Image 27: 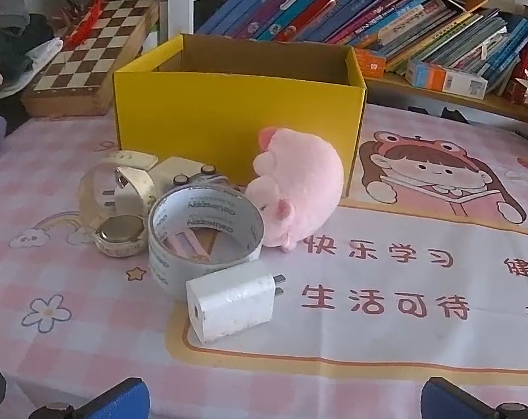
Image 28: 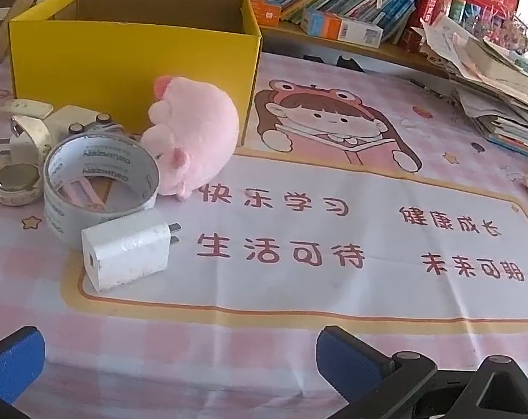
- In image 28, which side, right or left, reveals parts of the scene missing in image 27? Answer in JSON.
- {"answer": "right"}
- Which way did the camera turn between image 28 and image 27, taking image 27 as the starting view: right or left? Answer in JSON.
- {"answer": "right"}
